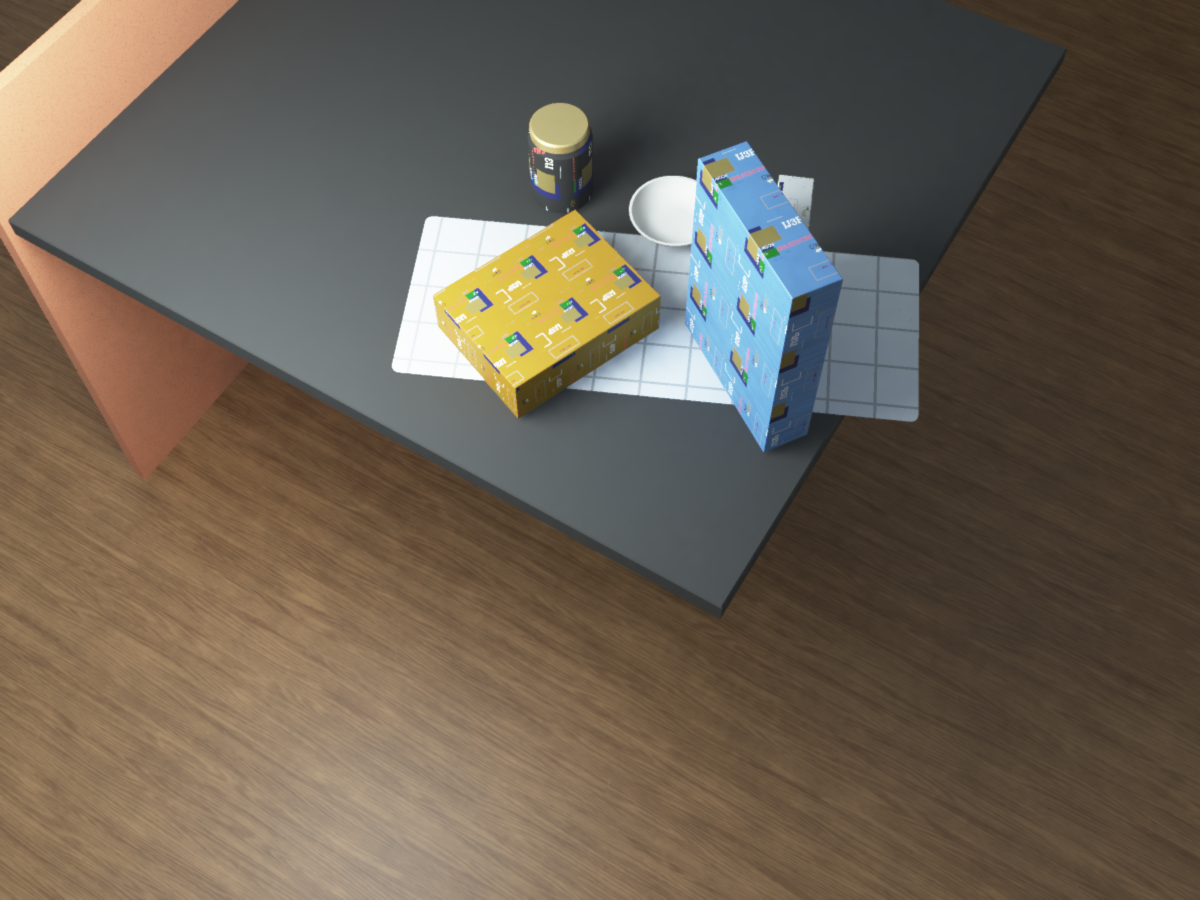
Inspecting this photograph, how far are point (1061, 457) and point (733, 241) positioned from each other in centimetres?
112.5

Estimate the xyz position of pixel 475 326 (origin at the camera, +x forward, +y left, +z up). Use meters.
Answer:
(1.630, 0.142, 0.141)

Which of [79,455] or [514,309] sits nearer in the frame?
[514,309]

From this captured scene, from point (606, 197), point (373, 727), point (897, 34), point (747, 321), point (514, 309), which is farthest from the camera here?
point (373, 727)

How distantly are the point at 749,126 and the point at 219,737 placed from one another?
3.835 feet

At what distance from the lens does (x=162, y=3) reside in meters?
1.863

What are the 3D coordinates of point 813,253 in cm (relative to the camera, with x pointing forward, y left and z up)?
(139.7, -20.9, 19.2)

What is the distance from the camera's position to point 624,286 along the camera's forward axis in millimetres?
1658

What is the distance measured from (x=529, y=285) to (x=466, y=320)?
0.086 metres

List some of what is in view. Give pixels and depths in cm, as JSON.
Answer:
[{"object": "bowl", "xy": [665, 210], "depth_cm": 179.5}]

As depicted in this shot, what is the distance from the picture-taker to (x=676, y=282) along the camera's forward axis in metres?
1.742

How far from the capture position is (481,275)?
1667 mm

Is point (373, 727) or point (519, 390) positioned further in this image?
point (373, 727)

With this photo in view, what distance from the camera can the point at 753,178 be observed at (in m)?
1.446

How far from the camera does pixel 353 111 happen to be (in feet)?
6.195

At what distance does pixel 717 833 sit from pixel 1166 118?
1655 millimetres

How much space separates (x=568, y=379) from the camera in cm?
165.3

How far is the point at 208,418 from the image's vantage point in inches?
94.86
